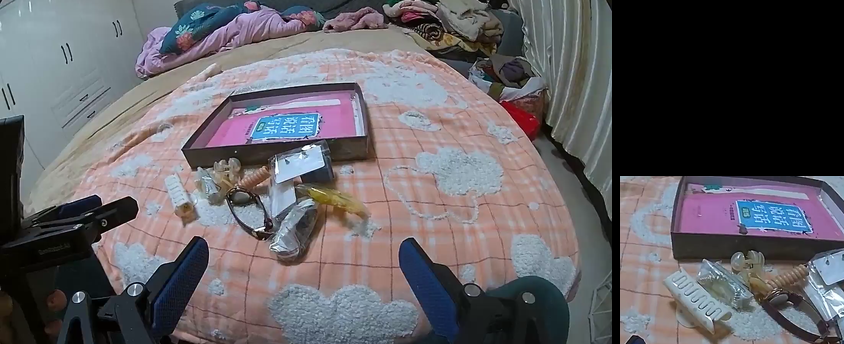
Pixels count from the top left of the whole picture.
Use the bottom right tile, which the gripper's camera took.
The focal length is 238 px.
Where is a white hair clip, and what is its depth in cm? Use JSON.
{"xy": [698, 301], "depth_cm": 22.7}
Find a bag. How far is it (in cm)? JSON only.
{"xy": [838, 267], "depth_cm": 28.5}
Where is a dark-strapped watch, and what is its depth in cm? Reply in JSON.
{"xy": [795, 311], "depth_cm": 27.3}
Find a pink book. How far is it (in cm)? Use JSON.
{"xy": [766, 219], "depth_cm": 38.5}
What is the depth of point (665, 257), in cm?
29.5
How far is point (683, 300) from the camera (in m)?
0.23
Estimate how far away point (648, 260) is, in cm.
28.6
